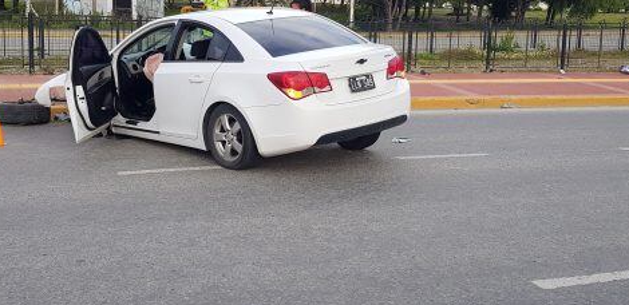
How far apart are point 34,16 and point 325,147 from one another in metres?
9.25

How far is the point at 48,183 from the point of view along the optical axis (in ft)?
24.8

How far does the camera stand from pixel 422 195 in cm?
733

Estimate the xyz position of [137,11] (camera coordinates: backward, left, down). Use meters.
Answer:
(-43.02, 8.99, -7.16)

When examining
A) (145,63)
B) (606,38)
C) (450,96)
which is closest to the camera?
(145,63)

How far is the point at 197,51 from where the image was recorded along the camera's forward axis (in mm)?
8574

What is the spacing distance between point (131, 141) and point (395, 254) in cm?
483

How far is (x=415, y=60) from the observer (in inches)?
757

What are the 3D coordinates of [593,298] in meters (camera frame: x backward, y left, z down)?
(-4.91, -1.59, 0.83)

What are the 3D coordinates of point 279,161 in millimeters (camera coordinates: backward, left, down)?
(-8600, 357, 86)

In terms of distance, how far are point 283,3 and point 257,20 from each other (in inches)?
2453

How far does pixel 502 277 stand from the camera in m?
5.24

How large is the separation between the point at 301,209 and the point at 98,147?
3394mm

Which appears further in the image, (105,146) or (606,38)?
(606,38)

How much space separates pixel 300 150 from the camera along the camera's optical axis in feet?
28.0

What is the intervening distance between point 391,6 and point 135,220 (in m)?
52.4

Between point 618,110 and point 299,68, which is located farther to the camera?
point 618,110

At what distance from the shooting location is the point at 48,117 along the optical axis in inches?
429

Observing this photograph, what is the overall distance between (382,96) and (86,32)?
320 centimetres

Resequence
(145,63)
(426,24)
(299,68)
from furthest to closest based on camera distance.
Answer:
(426,24) → (145,63) → (299,68)

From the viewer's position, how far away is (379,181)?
786 cm

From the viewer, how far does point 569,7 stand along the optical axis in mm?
55960
